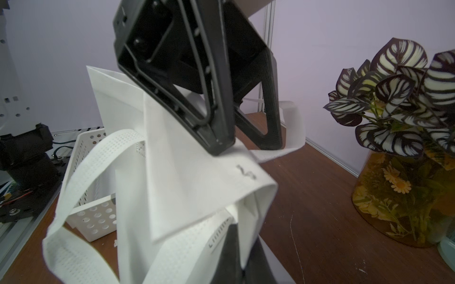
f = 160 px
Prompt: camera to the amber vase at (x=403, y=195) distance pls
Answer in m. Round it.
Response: 0.26 m

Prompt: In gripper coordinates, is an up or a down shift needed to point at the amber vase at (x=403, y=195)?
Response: down

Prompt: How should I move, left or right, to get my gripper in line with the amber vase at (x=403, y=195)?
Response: right

